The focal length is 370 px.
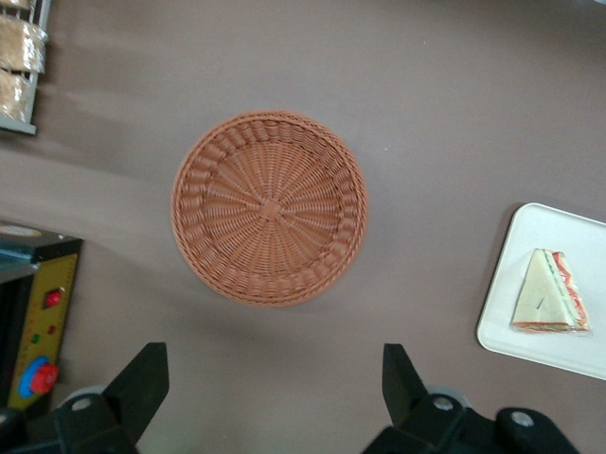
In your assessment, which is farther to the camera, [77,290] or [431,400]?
[77,290]

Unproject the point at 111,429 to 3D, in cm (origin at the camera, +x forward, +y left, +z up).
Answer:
(8.9, 4.7, -4.8)

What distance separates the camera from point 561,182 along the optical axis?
0.623m

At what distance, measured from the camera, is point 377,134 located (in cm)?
60.0

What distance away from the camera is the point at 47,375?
0.551 m

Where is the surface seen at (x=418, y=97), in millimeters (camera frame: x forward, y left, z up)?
(599, -184, 220)

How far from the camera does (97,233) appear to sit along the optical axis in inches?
23.28

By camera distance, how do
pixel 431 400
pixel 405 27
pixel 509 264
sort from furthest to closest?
pixel 509 264 → pixel 405 27 → pixel 431 400

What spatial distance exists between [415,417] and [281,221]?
1.644 ft

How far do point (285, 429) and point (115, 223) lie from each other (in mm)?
452

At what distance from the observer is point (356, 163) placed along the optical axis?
1.788ft

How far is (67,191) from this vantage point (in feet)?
1.915

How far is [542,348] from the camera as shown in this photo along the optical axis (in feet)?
2.112

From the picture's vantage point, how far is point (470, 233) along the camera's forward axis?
0.622 meters

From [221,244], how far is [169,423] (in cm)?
32.4

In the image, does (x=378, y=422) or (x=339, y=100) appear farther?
(x=378, y=422)

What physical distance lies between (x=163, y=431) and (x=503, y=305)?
62.4 centimetres

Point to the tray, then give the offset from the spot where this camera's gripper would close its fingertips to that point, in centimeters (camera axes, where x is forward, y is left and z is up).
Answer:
(540, 237), offset (46.3, -41.5, 4.2)
